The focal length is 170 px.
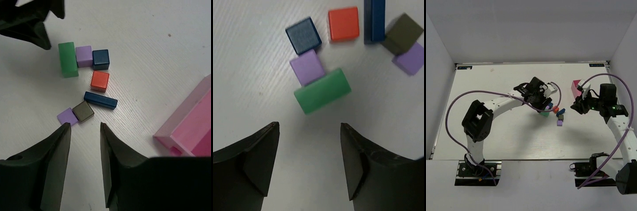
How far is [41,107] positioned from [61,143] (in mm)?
241

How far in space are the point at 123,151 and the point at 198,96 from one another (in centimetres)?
25.9

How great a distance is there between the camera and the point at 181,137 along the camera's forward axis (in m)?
0.334

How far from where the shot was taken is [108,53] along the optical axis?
0.353m

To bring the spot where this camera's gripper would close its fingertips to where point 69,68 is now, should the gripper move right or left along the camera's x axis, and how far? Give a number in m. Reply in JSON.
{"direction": "left", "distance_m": 0.049}

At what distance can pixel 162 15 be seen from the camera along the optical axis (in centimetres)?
37.7

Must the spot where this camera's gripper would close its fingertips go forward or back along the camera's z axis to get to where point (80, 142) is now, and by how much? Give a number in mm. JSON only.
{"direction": "forward", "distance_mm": 170}

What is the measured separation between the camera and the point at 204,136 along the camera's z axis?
0.336 meters

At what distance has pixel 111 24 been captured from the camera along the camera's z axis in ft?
1.197

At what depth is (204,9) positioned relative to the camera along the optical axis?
0.386 m

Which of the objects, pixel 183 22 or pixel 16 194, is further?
pixel 183 22

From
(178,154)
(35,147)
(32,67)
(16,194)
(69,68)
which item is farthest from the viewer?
(32,67)

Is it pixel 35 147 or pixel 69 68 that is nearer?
pixel 35 147

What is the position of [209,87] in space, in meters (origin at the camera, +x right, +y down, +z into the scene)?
(0.168, -0.030, 0.292)

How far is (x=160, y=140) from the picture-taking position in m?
0.314

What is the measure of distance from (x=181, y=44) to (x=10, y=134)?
1.265 feet

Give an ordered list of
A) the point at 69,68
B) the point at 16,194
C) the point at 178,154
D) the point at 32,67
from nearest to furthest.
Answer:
the point at 16,194
the point at 178,154
the point at 69,68
the point at 32,67

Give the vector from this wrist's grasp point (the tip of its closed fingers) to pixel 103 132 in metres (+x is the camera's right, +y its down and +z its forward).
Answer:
(0.017, 0.000, -0.028)

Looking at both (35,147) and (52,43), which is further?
(52,43)

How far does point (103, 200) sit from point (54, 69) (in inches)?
10.31

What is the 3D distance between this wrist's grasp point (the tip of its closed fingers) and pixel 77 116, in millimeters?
154

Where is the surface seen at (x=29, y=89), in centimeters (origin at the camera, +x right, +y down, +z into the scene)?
(-15.0, -3.1, 32.8)

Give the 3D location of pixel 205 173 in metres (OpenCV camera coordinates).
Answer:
(0.019, 0.013, 0.034)

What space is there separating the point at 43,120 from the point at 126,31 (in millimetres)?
249

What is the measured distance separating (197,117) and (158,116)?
0.076 metres

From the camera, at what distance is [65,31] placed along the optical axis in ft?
1.163

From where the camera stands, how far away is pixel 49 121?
321mm
